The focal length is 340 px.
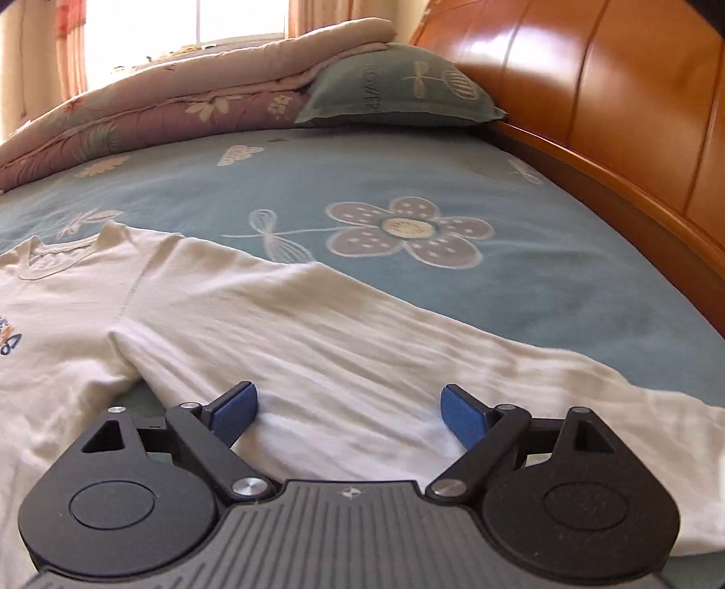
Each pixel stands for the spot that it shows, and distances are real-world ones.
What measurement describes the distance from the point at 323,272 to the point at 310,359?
71mm

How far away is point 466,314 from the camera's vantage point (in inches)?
8.08

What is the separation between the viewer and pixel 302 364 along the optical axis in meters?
0.164

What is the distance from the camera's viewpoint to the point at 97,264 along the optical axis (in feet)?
0.788

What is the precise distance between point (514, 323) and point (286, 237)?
196 mm

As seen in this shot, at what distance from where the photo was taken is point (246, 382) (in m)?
0.137

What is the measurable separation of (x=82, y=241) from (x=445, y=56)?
1.096 metres

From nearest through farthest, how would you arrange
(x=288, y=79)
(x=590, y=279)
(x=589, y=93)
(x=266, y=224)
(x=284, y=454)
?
1. (x=284, y=454)
2. (x=590, y=279)
3. (x=266, y=224)
4. (x=589, y=93)
5. (x=288, y=79)

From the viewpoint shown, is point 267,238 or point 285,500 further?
point 267,238

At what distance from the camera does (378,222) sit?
0.310 m

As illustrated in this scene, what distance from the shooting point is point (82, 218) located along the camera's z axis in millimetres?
339

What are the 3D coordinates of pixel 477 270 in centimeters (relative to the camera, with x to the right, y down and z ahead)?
(9.6, -3.1, 24.5)

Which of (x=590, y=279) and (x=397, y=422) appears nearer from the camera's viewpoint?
(x=397, y=422)

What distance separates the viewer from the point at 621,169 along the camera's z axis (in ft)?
1.070

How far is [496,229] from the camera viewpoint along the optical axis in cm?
30.5

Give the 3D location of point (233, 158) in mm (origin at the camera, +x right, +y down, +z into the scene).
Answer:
(-192, -247, 480)

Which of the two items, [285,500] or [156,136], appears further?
[156,136]

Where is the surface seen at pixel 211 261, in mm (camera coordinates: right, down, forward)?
(-105, -38, 236)

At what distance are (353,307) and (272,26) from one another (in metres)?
2.508

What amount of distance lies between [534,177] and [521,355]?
1.456 feet

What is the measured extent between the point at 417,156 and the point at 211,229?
35.1cm

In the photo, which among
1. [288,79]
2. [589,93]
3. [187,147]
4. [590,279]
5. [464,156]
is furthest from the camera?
[288,79]

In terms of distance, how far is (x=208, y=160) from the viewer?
488 millimetres
